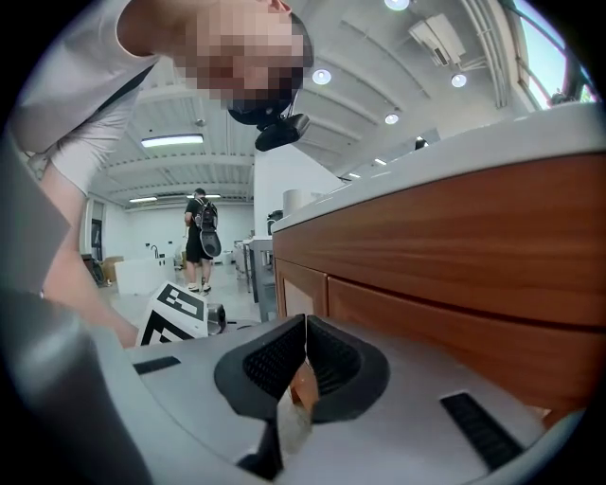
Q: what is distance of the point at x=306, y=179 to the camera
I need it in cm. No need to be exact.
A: 423
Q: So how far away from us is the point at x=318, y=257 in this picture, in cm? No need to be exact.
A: 22
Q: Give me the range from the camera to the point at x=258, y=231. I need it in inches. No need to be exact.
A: 119
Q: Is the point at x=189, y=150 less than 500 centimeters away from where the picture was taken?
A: yes
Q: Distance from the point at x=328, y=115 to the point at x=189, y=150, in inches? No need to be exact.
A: 236
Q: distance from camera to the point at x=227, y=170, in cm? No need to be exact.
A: 364
